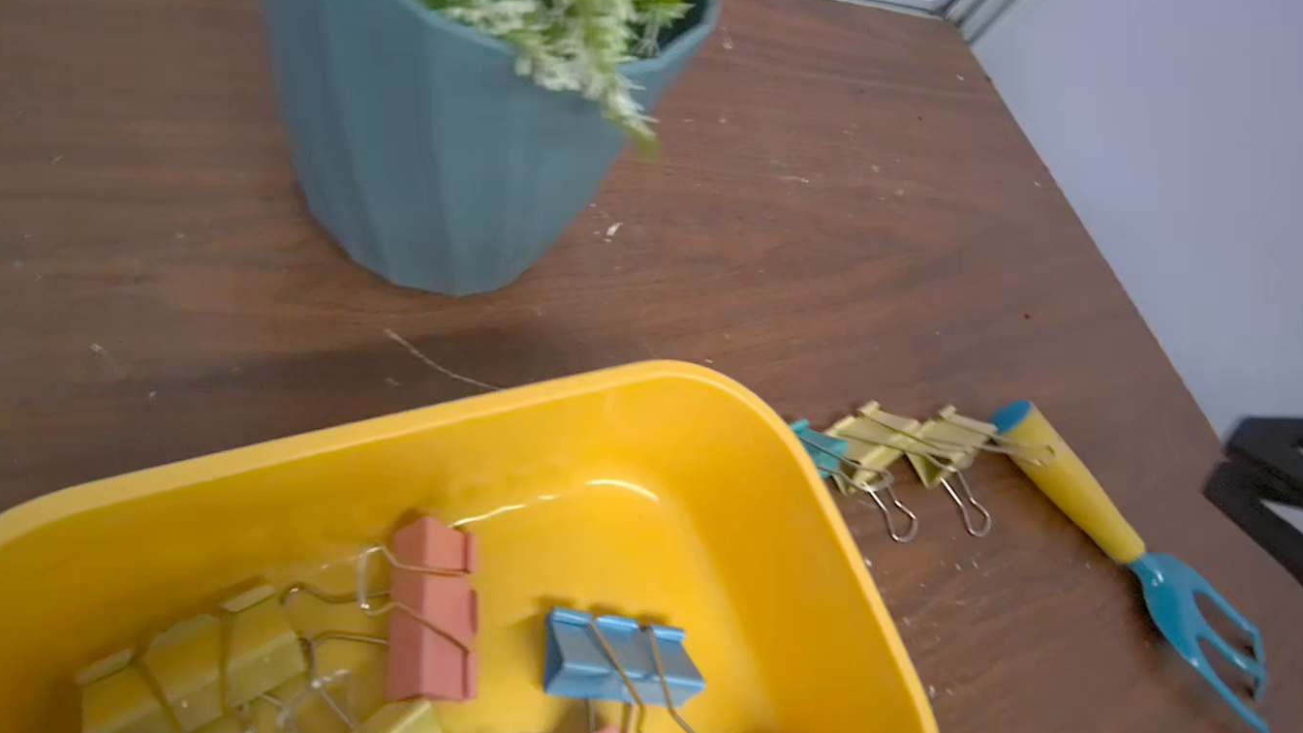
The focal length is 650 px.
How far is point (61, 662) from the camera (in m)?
0.168
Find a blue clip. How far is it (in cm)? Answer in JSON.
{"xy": [578, 670], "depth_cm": 21.0}
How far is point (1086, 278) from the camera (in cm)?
48.2
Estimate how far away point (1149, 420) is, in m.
0.438
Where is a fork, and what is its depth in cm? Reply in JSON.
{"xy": [1037, 448], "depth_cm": 34.6}
